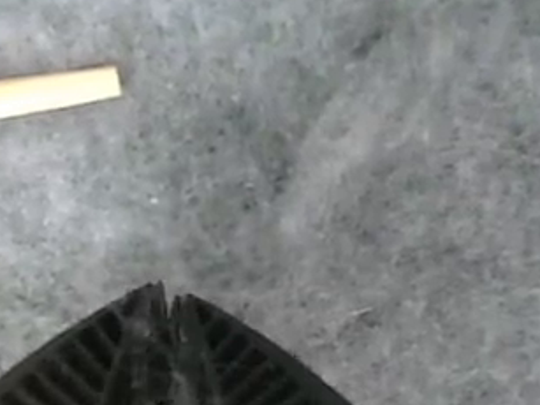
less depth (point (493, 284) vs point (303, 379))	point (303, 379)
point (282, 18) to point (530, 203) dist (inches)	2
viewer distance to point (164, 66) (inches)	5
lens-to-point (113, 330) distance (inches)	4
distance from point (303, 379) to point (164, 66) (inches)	2
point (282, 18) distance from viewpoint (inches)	5
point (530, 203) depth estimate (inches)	5
